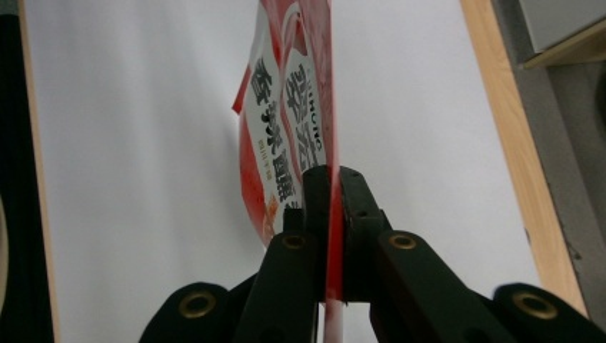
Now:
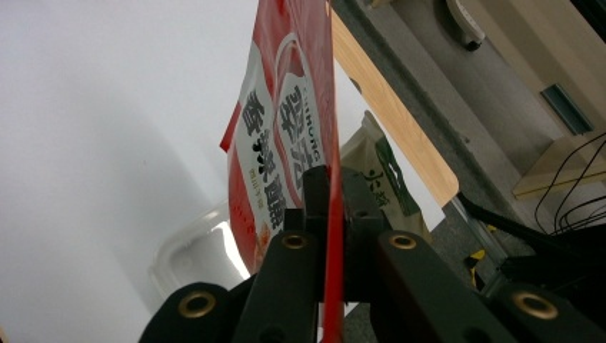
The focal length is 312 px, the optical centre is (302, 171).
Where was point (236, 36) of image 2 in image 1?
[415, 145]
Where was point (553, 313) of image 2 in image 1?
on the gripper
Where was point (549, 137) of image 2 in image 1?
out of view
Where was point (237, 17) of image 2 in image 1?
[423, 120]
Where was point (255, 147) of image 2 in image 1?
moved
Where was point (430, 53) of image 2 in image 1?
[572, 140]
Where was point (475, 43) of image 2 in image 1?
out of view
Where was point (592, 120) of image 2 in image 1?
out of view
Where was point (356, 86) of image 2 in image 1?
[526, 238]
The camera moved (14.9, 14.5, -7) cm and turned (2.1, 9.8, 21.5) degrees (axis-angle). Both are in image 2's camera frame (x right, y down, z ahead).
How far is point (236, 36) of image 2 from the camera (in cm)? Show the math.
Match in image 1: (415, 145)
Lens distortion: small
Corrected for the turn = (415, 145) rotated by (-2.1, -9.8, -21.5) degrees = (344, 129)
Shift in x = 344 − 236 = 108 px
Pixels from centre = 344 − 302 = 42 px
Depth = (focal length × move right − pixels from centre × move ahead) / shift = (312 × 14.9 − 42 × (-7)) / 108 = (4648.8 − (-294)) / 108 = 4942.8 / 108 = 45.8 cm
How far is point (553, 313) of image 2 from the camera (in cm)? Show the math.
Match in image 1: it moves with the camera, so can't triangulate
Depth ≈ 5.2 cm
